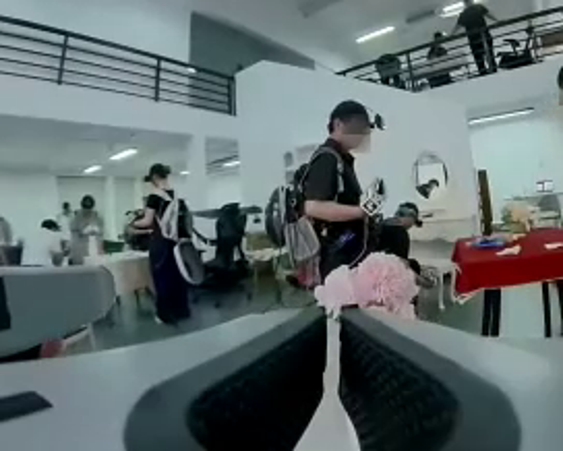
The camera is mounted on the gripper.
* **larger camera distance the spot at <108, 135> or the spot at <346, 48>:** the spot at <346, 48>
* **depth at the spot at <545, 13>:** 2.89 m
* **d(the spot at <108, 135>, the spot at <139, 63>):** 1.18 m
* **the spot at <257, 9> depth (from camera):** 5.57 m
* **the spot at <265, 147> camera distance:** 4.80 m
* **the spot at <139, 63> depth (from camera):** 4.10 m
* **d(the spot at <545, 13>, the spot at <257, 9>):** 5.48 m
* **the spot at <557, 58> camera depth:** 2.99 m
